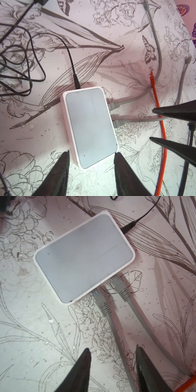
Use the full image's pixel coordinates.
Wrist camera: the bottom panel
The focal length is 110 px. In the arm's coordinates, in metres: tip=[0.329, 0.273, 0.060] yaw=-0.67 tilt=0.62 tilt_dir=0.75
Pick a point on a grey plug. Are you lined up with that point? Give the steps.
Grey plug: at (101, 301)
Where the gripper would land, going straight down: (108, 339)
Gap right in the picture ≈ -0.009 m
Gap up in the picture ≈ 0.044 m
Picture right, in the arm's axes = (cos(yaw), sin(yaw)) = (cos(-0.67), sin(-0.67)) = (0.784, -0.621)
Picture up, in the arm's axes = (-sin(yaw), cos(yaw)) = (0.621, 0.784)
Move = gap right · picture right + gap up · picture up = -0.009 · (0.784, -0.621) + 0.044 · (0.621, 0.784) = (0.020, 0.040) m
Target = tip + move = (0.329, 0.273) + (0.020, 0.040) = (0.349, 0.313) m
Distance to move = √(0.020² + 0.040²) = 0.045 m
Lined up (within 0.02 m)? 0.045 ≥ 0.02, so no
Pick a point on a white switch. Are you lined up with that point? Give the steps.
White switch: at (83, 255)
Where the gripper would land, going straight down: (108, 339)
Gap right in the picture ≈ -0.030 m
Gap up in the picture ≈ 0.093 m
Picture right, in the arm's axes = (cos(yaw), sin(yaw)) = (cos(-0.67), sin(-0.67)) = (0.784, -0.621)
Picture up, in the arm's axes = (-sin(yaw), cos(yaw)) = (0.621, 0.784)
Move = gap right · picture right + gap up · picture up = -0.030 · (0.784, -0.621) + 0.093 · (0.621, 0.784) = (0.034, 0.092) m
Target = tip + move = (0.329, 0.273) + (0.034, 0.092) = (0.363, 0.365) m
Distance to move = √(0.034² + 0.092²) = 0.098 m
Lined up (within 0.02 m)? 0.098 ≥ 0.02, so no
